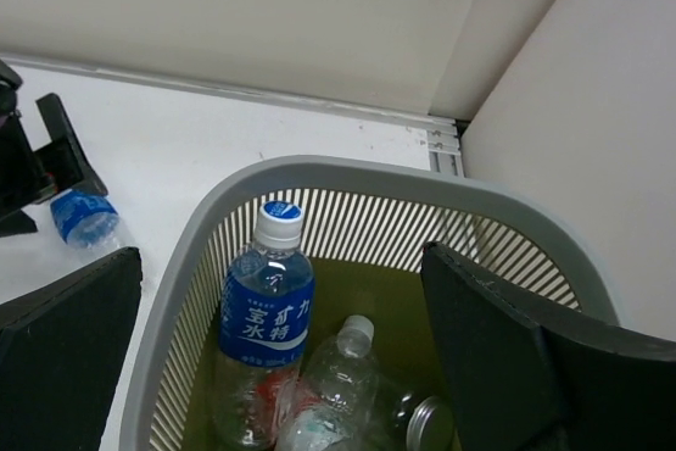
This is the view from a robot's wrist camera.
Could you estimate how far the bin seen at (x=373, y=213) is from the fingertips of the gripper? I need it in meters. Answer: approx. 0.196 m
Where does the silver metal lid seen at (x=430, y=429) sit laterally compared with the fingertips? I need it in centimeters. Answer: right: 11.6 cm
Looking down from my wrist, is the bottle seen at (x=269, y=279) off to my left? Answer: yes
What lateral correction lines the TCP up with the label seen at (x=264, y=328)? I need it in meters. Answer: left: 0.017 m
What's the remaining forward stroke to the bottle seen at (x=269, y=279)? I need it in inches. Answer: approx. 3.1 in
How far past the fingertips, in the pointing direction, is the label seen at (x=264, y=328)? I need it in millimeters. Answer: approx. 56 mm
